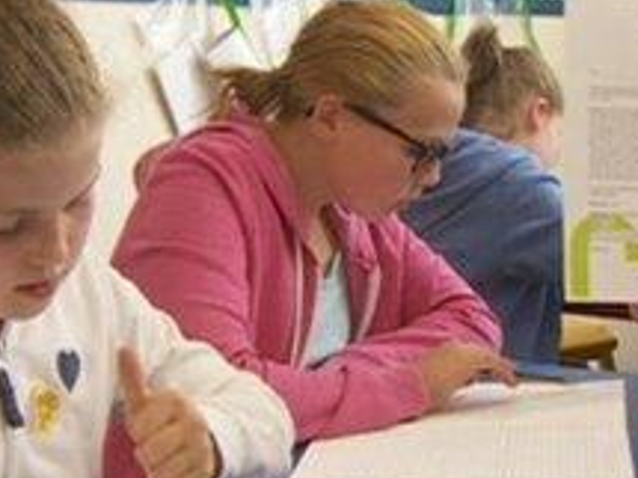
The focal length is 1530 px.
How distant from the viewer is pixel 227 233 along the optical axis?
167 centimetres

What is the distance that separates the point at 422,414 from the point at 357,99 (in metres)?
0.39

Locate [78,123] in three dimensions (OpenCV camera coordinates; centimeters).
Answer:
(-17, -8, 114)

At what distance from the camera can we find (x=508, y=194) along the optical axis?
2458 millimetres

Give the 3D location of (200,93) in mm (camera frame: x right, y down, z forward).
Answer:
(-242, -300, 3184)

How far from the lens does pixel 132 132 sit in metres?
3.09

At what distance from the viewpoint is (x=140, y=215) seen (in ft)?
5.65

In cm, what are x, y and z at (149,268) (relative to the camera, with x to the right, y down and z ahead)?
(-18, 3, 166)

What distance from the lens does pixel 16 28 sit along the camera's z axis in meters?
1.15

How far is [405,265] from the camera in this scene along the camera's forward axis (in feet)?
6.49

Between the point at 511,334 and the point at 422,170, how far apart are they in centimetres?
77

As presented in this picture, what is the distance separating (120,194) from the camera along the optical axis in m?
3.05

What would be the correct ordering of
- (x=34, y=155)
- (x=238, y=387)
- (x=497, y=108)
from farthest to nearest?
(x=497, y=108), (x=238, y=387), (x=34, y=155)

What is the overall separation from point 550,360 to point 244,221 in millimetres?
1136

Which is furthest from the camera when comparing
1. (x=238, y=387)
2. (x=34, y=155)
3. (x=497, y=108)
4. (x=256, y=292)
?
(x=497, y=108)

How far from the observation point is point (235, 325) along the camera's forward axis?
161 cm

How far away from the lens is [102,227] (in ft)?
9.77

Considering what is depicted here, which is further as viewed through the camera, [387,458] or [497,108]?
[497,108]

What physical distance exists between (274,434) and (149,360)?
151 mm

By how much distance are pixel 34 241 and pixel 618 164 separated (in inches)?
28.3

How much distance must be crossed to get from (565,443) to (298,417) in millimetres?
269

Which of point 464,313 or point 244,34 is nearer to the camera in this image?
point 464,313

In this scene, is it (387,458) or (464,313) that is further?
(464,313)
